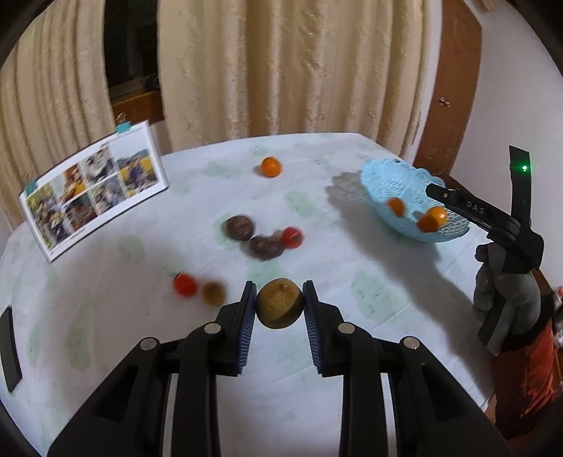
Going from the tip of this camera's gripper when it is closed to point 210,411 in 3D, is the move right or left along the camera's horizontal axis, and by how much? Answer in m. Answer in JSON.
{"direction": "left", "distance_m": 0.017}

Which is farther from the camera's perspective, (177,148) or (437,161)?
(437,161)

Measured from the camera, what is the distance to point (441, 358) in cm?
16.4

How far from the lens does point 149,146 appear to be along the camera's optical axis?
321mm

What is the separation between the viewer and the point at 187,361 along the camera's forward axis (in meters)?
0.054

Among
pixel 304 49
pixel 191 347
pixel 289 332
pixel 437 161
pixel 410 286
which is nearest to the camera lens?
pixel 191 347

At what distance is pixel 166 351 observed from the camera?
0.208 ft

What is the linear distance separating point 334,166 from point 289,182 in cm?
13.0

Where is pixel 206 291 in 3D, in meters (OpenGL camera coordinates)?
(-0.075, -0.062, -0.208)

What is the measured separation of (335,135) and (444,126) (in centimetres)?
155.9

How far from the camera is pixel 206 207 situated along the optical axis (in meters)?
0.333

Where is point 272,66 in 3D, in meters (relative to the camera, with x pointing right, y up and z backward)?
(-0.021, 0.492, -0.503)

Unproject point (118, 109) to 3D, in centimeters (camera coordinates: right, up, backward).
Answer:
(-52.2, 39.8, -46.7)

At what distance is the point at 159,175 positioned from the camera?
35.2 centimetres

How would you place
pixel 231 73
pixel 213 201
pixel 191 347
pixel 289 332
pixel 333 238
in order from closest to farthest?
1. pixel 191 347
2. pixel 289 332
3. pixel 333 238
4. pixel 213 201
5. pixel 231 73

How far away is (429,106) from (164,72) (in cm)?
159.7

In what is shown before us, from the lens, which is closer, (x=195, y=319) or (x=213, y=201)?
(x=195, y=319)

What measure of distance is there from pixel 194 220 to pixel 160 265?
91 mm

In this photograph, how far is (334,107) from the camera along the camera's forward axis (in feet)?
2.609

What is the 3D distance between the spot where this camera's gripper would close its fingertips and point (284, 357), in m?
0.098

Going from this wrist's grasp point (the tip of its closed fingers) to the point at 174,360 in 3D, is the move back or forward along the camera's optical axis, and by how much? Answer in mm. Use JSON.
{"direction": "back", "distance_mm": 71}

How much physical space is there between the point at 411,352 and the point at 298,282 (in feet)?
0.622

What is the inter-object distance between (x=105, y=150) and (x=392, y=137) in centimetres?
112.6

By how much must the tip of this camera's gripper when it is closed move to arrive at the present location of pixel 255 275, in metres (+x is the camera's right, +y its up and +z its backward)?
(-0.027, -0.016, -0.117)

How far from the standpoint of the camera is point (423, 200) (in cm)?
35.8

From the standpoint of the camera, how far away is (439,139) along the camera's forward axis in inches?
53.47

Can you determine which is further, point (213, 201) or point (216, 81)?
point (216, 81)
